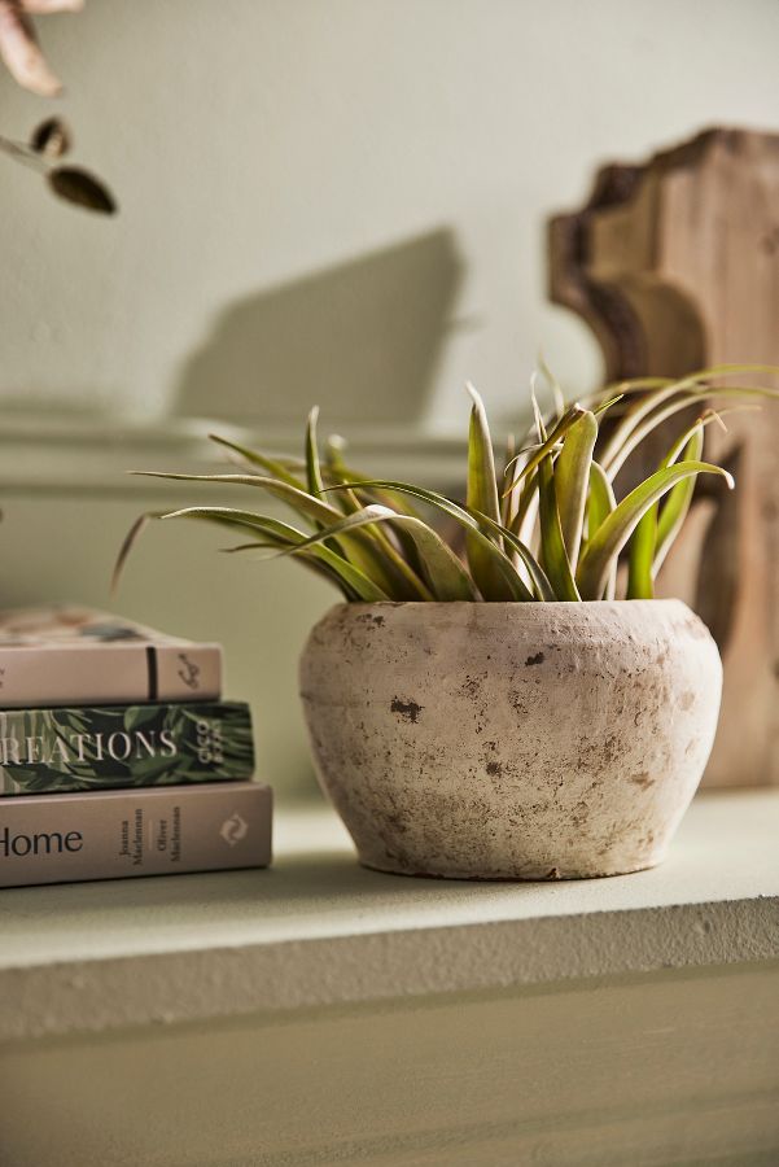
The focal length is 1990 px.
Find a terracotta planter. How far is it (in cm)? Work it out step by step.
Location: (511, 733)
Edges: (313, 733), (713, 733)
Apparent size = 713 − 313 = 400 px
Physical size ≈ 17.2 cm
Depth = focal length × physical size / apparent size = 1990 × 17.2 / 400 = 85.6 cm
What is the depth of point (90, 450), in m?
1.08
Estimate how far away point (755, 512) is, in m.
1.15
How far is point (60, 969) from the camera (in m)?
0.75
